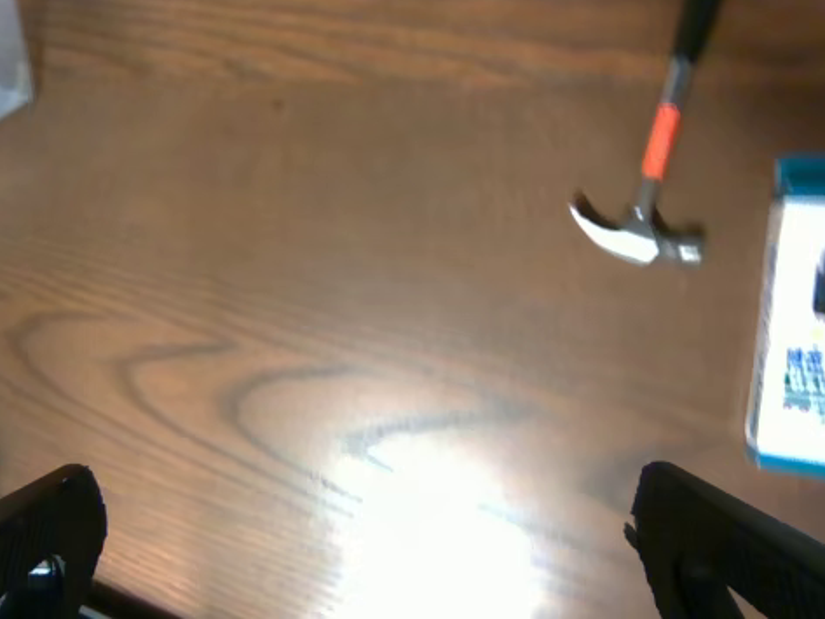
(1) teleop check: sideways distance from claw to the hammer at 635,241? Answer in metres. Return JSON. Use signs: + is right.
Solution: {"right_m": 0.141}
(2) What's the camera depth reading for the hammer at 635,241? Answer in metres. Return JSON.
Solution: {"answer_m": 0.289}
